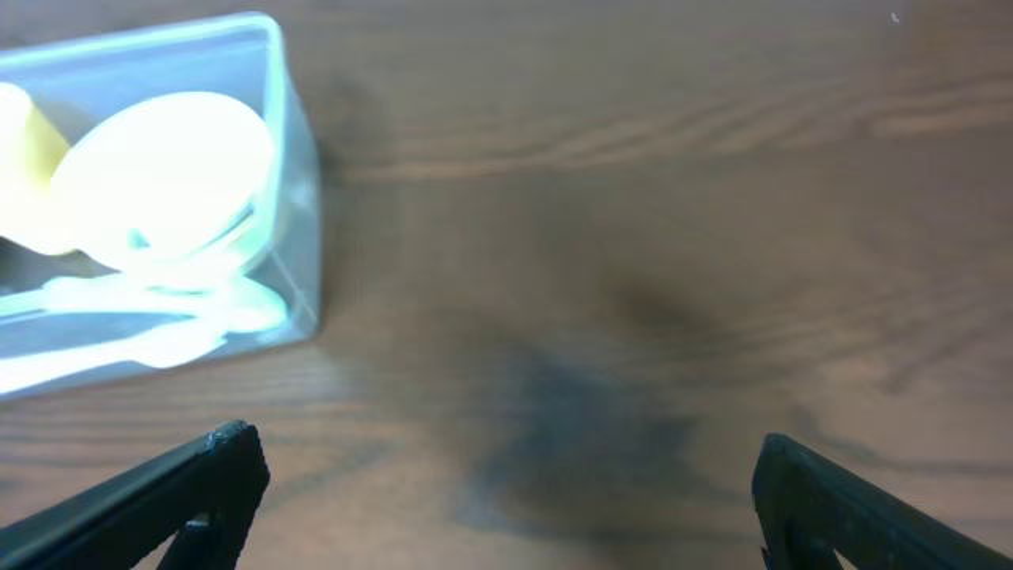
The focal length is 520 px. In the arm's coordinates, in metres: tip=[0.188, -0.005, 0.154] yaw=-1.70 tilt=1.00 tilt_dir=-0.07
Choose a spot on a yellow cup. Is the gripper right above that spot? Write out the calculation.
Yellow cup: at (34, 144)
Where the gripper would land: (534, 554)
Error right in the image ≈ -0.274 m
Error up in the image ≈ 0.196 m
Image right, in the arm's axes = (cos(yaw), sin(yaw)) = (cos(-1.70), sin(-1.70)) = (-0.129, -0.992)
Image up, in the arm's axes = (-sin(yaw), cos(yaw)) = (0.992, -0.129)
Move = error right × image right + error up × image up = -0.274 × (-0.129, -0.992) + 0.196 × (0.992, -0.129) = (0.230, 0.247) m
New position = tip + move = (0.188, -0.005) + (0.230, 0.247) = (0.418, 0.242) m
Distance to move = √(0.230² + 0.247²) = 0.338 m
Lined up (within 0.02 m)? 0.338 ≥ 0.02, so no
